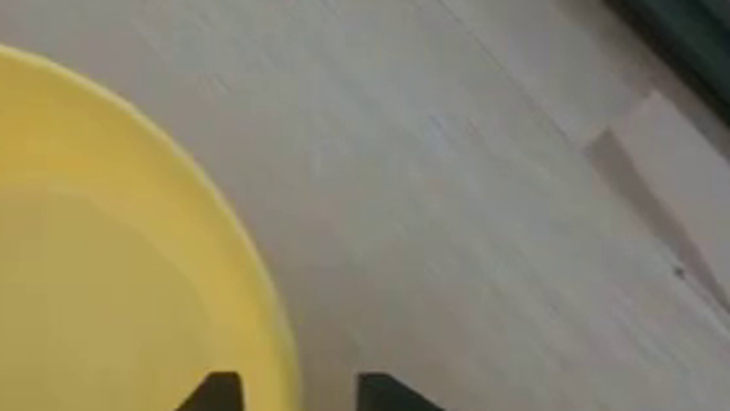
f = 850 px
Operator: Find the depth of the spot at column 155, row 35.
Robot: 15.9 centimetres
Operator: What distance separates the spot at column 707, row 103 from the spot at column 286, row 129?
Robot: 20.0 centimetres
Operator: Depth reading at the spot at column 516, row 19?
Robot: 31.5 centimetres
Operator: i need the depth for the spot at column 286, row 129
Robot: 15.7 centimetres
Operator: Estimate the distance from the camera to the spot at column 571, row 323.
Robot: 15.4 centimetres
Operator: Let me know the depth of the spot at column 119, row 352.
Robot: 14.9 centimetres
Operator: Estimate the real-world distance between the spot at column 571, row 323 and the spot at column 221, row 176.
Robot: 6.7 centimetres
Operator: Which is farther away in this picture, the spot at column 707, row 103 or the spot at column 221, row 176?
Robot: The spot at column 707, row 103
